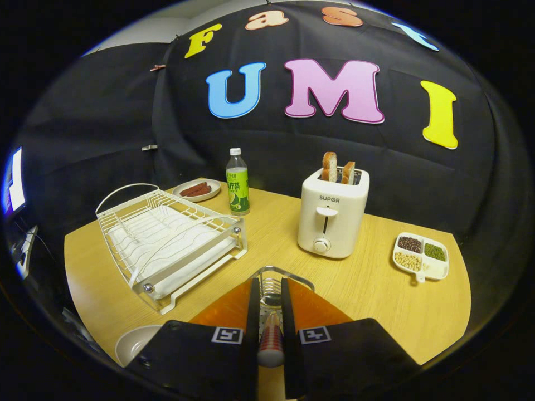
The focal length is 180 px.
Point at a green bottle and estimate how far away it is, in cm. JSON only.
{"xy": [237, 169], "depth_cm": 46.0}
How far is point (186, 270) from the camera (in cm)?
28.8
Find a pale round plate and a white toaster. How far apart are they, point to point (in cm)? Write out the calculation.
Pale round plate: pixel (214, 184), depth ≈ 72.5 cm
White toaster: pixel (333, 201), depth ≈ 28.6 cm
Offset in the image plane ≈ 35.5 cm
Depth offset = 72.5 − 28.6 = 43.9 cm
Total distance = √(offset in the image plane² + depth offset²) = √(35.5² + 43.9²) = 56.5 cm
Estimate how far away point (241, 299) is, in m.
0.101
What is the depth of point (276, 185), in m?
0.721
